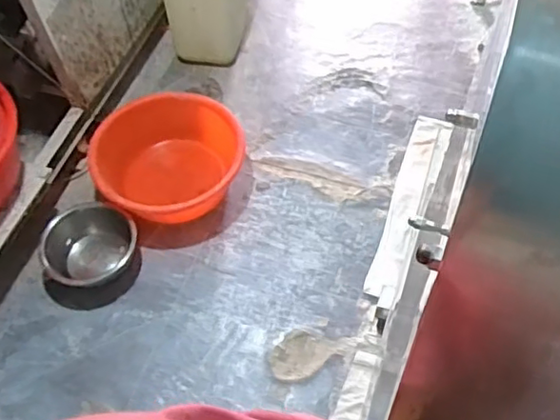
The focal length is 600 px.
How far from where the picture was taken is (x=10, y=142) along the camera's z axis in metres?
1.475

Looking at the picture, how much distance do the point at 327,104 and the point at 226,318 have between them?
0.753m

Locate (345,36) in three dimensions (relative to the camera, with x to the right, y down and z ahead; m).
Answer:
(0.224, -0.582, 2.052)

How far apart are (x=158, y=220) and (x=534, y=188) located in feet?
4.347

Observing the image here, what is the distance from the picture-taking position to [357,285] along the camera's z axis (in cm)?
153.0

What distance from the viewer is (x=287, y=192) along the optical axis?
170.9 cm

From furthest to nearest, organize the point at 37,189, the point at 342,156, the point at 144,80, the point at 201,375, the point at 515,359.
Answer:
the point at 144,80, the point at 342,156, the point at 37,189, the point at 201,375, the point at 515,359

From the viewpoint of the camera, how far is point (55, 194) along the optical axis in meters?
1.699

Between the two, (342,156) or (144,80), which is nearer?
(342,156)

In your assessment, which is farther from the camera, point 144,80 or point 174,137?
point 144,80

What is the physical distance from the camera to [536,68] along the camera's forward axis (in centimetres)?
35.8

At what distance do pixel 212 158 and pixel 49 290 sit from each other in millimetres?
550

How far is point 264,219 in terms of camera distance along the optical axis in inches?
65.42

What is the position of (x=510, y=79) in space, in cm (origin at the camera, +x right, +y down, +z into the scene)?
(13.9, -7.8, 35.8)

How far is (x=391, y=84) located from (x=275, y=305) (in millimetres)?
813

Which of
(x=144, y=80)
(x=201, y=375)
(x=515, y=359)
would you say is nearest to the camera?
(x=515, y=359)

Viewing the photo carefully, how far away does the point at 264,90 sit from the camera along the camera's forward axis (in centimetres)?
191.6

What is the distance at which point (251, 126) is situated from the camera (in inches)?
71.70

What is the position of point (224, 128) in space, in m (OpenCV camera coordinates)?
(-0.153, -0.228, 1.719)

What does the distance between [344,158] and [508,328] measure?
141.1 cm

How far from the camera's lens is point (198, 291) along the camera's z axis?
1553 mm

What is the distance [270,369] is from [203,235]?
0.413 meters

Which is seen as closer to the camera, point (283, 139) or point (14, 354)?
point (14, 354)
